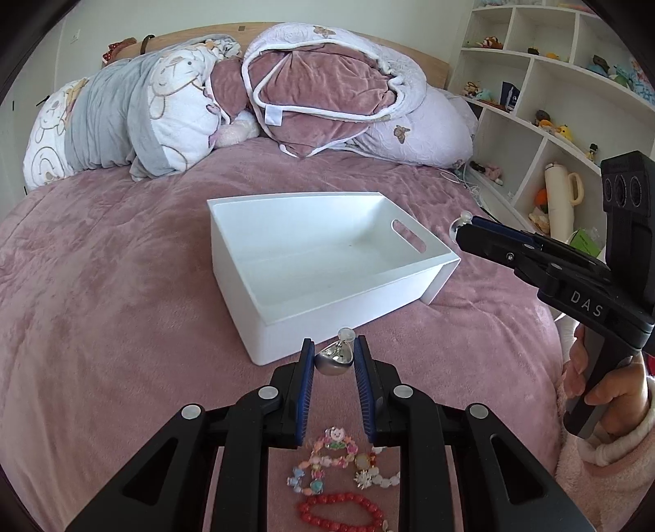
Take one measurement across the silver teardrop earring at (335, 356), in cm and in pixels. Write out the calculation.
Physical size ≈ 2.5 cm
Endpoints: (321, 372), (355, 337)
Apparent size = sqrt((355 - 321)^2 + (372 - 337)^2) = 49 px
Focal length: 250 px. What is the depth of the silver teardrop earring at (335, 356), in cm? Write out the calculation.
Depth = focal length * physical size / apparent size = 250 * 2.5 / 49 = 12.8 cm
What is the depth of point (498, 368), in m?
0.30
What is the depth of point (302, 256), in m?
0.39
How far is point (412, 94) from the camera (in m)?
0.61
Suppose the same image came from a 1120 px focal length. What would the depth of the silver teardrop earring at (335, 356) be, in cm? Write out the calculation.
Depth = focal length * physical size / apparent size = 1120 * 2.5 / 49 = 57.1 cm
